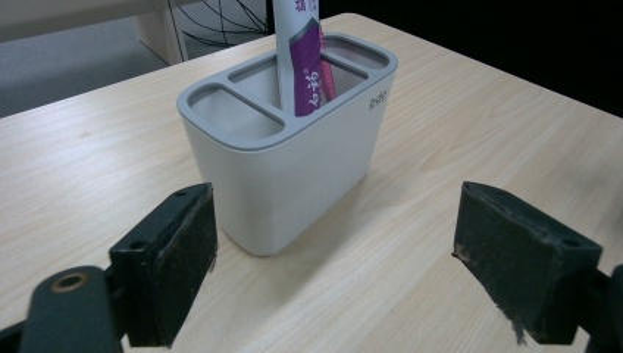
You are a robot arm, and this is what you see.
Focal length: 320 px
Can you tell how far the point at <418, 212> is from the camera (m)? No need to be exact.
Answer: About 0.28 m.
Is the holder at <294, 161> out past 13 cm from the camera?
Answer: yep
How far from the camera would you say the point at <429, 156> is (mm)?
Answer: The camera is 336 mm from the point at <429, 156>.
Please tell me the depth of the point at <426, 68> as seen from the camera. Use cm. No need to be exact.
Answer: Roughly 48 cm from the viewpoint.
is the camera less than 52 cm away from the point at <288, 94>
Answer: yep
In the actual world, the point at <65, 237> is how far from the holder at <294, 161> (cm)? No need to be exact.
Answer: Around 20 cm.
